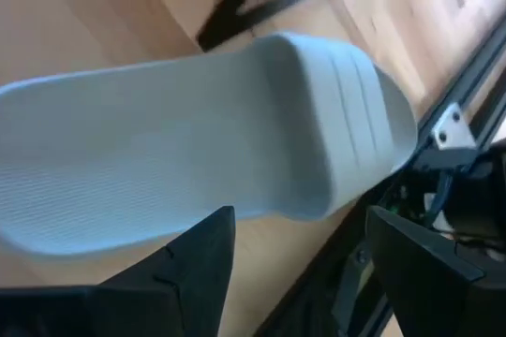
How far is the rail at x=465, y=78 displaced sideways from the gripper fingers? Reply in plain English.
Something like 7.0 inches right.
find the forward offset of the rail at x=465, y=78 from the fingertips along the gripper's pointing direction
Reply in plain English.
9.0 inches from the fingertips.
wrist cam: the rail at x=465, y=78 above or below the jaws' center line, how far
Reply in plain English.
Jog 1.3 inches up.
